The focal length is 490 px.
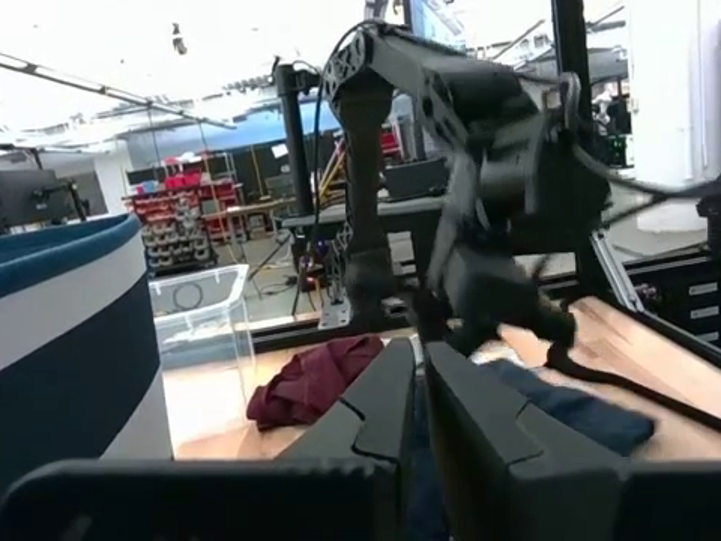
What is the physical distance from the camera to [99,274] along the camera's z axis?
9.56 inches

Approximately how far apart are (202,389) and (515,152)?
0.495 m

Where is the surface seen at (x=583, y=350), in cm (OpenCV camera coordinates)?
(34.8, 12.5, 74.5)

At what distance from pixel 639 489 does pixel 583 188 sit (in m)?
0.308

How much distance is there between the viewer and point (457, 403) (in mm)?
78

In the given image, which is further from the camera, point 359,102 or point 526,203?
point 359,102

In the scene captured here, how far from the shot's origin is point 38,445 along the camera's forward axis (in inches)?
7.70

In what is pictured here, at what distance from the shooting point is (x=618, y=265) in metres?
0.926

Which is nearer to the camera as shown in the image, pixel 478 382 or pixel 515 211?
pixel 478 382

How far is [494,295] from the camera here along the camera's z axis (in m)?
0.343

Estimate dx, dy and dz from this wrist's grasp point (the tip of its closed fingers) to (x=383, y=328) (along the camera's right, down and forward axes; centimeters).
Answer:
(2.9, 8.4, 76.7)

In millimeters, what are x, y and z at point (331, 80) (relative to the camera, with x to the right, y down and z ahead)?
(-35, -227, 584)

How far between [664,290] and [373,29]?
0.794 meters

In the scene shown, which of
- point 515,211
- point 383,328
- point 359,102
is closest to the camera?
point 515,211

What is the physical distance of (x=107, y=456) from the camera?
0.257 m

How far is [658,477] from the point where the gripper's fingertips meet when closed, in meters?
0.075

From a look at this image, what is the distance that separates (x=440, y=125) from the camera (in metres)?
0.409

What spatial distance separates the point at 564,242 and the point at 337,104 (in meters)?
0.355

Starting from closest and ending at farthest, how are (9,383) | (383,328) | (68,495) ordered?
(68,495)
(9,383)
(383,328)

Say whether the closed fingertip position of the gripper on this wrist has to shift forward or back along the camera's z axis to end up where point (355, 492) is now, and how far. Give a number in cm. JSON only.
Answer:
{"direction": "back", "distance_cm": 7.4}

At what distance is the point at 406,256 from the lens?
1.521 m

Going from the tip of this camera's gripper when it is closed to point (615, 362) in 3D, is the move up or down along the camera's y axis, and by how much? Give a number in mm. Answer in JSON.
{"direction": "down", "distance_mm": 113}

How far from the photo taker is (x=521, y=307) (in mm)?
335

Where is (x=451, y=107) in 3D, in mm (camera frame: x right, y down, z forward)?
(73, -130, 388)

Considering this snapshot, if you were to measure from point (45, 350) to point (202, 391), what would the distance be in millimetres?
466

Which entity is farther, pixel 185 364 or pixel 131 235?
pixel 185 364

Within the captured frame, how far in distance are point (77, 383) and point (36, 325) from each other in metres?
0.043
